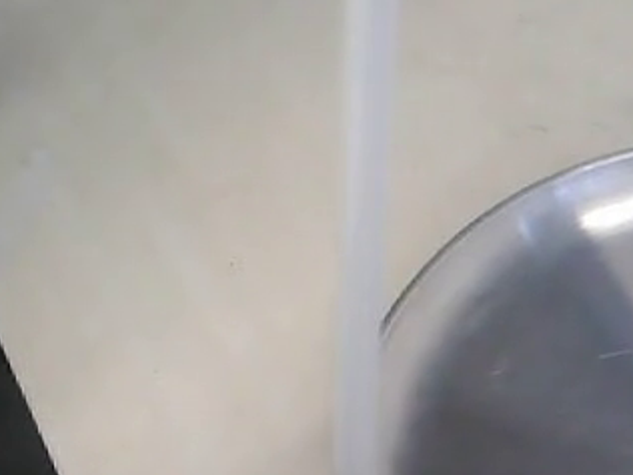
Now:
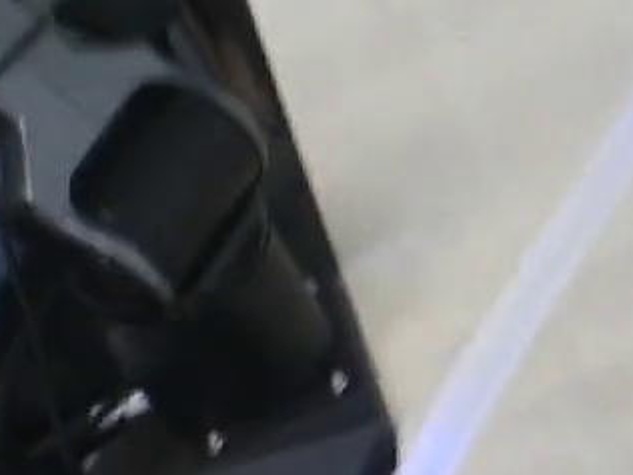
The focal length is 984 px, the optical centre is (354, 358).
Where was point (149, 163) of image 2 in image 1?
out of view
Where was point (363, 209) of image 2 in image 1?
out of view
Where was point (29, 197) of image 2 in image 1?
out of view
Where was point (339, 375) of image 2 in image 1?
out of view
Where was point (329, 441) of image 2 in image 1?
out of view
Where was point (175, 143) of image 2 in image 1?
out of view
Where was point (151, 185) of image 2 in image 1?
out of view
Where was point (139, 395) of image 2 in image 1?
out of view
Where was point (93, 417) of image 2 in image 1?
out of view
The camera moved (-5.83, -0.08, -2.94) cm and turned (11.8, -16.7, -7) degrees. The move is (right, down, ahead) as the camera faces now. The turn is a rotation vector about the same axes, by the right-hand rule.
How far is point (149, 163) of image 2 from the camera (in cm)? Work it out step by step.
Same point in image 1: out of view, so can't triangulate
Estimated depth ≈ 41.1 cm
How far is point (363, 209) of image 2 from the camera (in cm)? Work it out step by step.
Same point in image 1: out of view, so can't triangulate
Estimated depth ≈ 62.0 cm
